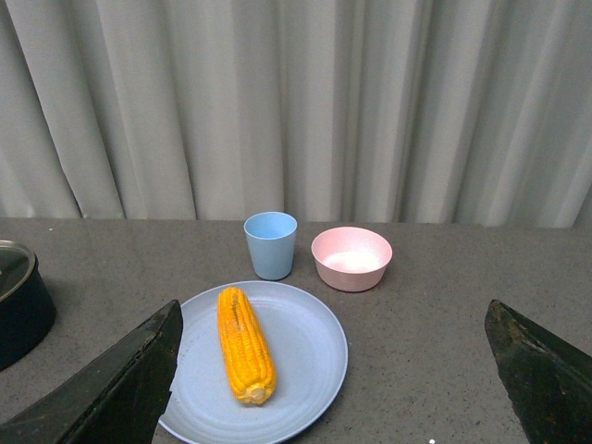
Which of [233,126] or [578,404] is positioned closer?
[578,404]

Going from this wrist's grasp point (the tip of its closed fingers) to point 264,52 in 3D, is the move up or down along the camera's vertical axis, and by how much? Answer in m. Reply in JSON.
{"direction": "up", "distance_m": 0.292}

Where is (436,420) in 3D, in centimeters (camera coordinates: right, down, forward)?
(14.0, 19.4, 36.5)

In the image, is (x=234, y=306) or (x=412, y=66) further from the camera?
(x=412, y=66)

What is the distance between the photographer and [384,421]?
36.6cm

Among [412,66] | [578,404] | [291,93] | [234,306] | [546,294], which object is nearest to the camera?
[578,404]

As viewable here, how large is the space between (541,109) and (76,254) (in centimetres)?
81.2

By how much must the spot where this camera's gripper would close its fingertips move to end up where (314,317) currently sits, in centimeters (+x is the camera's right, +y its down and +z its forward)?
(1.6, 9.3, 36.8)

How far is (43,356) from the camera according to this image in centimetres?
44.2

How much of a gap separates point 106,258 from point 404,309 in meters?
0.483

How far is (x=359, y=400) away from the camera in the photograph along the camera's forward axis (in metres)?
0.385

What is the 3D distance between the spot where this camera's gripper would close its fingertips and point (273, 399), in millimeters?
325

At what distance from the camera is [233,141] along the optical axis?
63.9cm

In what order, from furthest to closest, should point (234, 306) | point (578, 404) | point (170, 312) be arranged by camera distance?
point (234, 306) → point (170, 312) → point (578, 404)

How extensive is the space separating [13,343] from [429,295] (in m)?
0.532

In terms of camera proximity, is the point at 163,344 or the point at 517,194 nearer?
the point at 163,344

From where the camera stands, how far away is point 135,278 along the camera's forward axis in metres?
0.568

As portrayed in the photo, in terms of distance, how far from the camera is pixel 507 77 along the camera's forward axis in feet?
1.970

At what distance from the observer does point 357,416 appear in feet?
1.214

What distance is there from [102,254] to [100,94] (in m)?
0.272

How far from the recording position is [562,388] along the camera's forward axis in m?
0.074

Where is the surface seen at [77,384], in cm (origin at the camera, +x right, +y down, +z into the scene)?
(-4.1, 2.9, 6.8)

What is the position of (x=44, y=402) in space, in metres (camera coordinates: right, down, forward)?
(-0.044, 0.031, 0.064)

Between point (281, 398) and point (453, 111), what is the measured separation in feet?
1.692

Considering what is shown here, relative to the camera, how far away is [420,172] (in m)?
0.692

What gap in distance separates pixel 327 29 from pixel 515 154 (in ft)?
1.253

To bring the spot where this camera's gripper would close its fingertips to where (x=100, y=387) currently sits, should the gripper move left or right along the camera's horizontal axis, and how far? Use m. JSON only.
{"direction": "left", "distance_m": 0.044}
